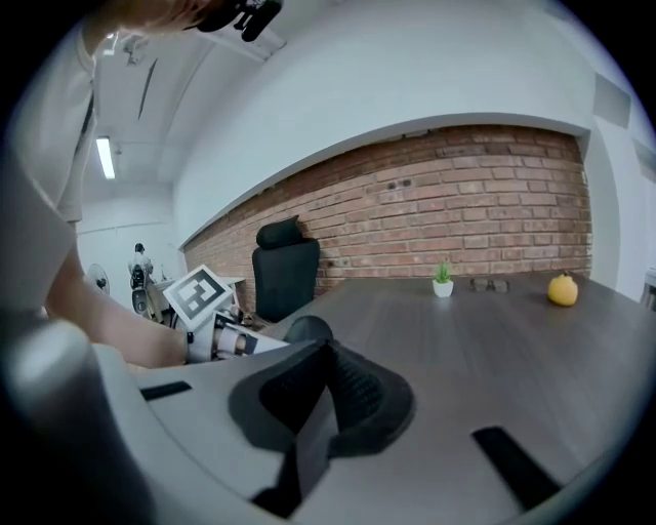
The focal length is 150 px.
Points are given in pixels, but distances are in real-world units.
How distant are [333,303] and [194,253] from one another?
3.091 meters

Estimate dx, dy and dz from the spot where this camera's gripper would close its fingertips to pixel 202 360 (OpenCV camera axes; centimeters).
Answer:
(-11.6, 4.1, 0.3)

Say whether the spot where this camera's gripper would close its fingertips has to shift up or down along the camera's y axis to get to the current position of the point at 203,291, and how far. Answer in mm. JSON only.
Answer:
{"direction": "up", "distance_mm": 22}

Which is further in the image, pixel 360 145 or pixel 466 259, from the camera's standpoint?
pixel 360 145

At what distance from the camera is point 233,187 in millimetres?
1057

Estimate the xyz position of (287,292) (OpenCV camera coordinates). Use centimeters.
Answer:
(-24.2, 16.5, 85.8)

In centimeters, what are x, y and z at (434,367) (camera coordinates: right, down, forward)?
(17.4, 17.3, 20.0)

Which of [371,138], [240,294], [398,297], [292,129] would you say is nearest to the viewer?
[398,297]

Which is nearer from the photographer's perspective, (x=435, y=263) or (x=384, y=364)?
(x=384, y=364)

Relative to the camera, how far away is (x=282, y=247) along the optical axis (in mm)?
905

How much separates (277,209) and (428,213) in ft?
3.056

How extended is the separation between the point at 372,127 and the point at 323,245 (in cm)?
63.8

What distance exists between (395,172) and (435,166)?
0.183 meters

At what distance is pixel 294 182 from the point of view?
0.913 metres

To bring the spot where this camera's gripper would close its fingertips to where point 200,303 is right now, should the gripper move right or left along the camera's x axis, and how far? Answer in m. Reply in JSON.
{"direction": "left", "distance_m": 0.132}

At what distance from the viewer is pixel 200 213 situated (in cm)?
155.0

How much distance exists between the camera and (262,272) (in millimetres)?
952

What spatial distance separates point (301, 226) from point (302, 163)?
367 millimetres

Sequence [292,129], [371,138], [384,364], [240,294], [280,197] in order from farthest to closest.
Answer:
[240,294]
[280,197]
[292,129]
[371,138]
[384,364]

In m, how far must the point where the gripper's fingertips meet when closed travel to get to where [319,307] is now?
0.429

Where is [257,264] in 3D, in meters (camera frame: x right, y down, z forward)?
(-0.482, 0.001, 0.978)

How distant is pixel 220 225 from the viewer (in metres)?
1.517

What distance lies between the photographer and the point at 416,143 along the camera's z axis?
545 millimetres

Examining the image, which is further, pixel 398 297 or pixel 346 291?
pixel 346 291

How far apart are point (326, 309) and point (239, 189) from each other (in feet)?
3.677

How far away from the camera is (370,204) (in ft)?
2.344

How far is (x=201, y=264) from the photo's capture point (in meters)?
2.135
